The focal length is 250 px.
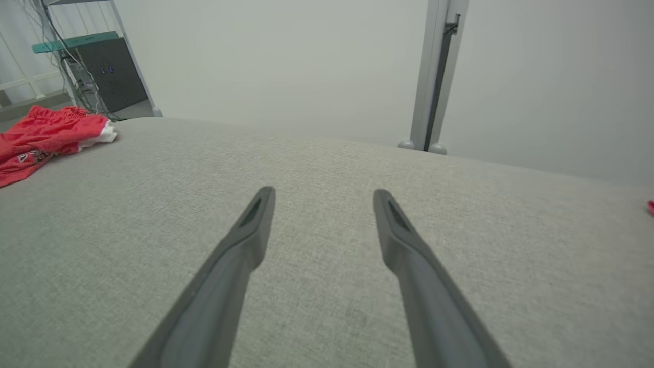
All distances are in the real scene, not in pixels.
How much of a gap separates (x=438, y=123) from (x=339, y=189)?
407 mm

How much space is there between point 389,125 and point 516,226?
17.00 inches

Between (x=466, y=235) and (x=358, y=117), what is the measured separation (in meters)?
0.47

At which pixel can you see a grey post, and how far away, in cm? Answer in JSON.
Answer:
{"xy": [430, 74], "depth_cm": 49.9}

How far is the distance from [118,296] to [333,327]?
0.14 meters

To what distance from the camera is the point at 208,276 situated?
2.60 inches

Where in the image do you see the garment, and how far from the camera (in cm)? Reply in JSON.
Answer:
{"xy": [45, 135], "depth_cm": 33.6}

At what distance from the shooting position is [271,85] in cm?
67.5

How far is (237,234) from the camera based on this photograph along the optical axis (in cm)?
8.1

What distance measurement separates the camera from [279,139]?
0.37 metres

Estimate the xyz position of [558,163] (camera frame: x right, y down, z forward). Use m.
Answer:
(0.460, -0.033, 0.475)

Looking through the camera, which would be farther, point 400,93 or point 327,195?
point 400,93

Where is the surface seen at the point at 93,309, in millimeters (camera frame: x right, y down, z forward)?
(-147, 82, 150)

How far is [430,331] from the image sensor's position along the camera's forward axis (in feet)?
0.19

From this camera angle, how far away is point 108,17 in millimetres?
2169

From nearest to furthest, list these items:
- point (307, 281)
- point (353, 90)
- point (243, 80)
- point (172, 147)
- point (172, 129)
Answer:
point (307, 281), point (172, 147), point (172, 129), point (353, 90), point (243, 80)

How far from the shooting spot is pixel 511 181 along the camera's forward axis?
0.25 meters

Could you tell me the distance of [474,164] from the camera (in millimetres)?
281
